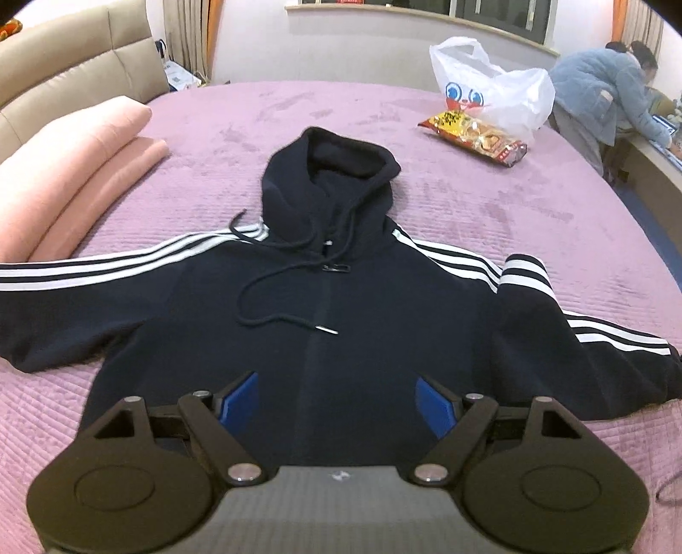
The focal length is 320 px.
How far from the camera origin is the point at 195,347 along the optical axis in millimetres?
325

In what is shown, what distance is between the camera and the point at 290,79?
1568 mm

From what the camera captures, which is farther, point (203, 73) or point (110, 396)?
point (203, 73)

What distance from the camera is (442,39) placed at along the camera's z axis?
1.282 meters

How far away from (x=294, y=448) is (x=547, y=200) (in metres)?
0.681

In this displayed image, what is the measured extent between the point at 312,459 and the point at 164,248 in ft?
1.204

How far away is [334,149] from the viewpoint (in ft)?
1.764

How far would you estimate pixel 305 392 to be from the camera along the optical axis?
30.0cm

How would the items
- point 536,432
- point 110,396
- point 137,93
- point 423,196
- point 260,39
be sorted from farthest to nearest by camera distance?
point 260,39 > point 137,93 > point 423,196 > point 110,396 > point 536,432

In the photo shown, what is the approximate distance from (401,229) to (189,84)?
6.028ft

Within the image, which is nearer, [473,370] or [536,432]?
[536,432]

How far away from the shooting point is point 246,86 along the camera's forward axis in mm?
1068

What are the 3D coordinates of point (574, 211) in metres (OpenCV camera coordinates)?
(0.522, -0.203, 0.551)

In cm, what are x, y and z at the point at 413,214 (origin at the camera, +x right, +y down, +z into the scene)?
(11.6, -14.1, 49.0)

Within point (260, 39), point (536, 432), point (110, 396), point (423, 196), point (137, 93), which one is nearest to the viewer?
point (536, 432)

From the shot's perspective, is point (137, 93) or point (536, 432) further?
point (137, 93)

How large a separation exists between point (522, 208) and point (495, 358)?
1.265ft

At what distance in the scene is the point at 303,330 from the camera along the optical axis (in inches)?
13.53

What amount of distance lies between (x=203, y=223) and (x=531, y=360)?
493 mm

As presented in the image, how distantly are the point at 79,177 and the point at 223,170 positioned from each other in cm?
30.1

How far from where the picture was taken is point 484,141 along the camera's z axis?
0.626 m

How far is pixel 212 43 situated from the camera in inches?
53.76

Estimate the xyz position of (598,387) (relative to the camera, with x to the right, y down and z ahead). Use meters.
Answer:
(0.311, 0.102, 0.280)
